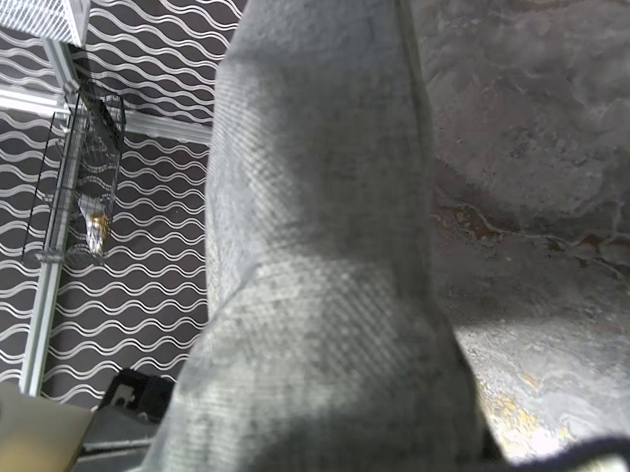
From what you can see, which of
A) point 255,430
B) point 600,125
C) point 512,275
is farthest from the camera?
point 512,275

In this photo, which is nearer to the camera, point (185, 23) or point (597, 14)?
point (597, 14)

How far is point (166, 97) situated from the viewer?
791mm

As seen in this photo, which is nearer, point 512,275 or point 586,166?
point 586,166

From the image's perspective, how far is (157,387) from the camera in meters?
0.206

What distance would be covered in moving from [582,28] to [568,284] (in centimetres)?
11.2

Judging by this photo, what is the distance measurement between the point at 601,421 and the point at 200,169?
942mm

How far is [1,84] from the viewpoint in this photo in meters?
0.715

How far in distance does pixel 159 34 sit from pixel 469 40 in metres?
0.651

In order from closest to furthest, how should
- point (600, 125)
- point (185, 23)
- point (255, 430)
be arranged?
point (255, 430) → point (600, 125) → point (185, 23)

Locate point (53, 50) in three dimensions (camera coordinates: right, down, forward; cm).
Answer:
(-50.6, -33.7, 58.8)

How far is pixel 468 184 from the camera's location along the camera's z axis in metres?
0.190

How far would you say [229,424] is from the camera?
0.216 feet

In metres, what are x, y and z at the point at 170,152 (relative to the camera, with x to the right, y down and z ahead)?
(-0.415, -0.226, 0.888)

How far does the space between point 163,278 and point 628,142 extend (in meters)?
0.872

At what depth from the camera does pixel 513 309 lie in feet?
0.537

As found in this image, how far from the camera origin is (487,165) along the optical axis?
179 millimetres

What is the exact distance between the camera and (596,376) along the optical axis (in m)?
0.132

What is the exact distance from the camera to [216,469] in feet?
0.203

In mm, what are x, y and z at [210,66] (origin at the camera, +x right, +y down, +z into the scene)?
(-240, -364, 696)

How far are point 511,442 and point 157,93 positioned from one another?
0.904 m
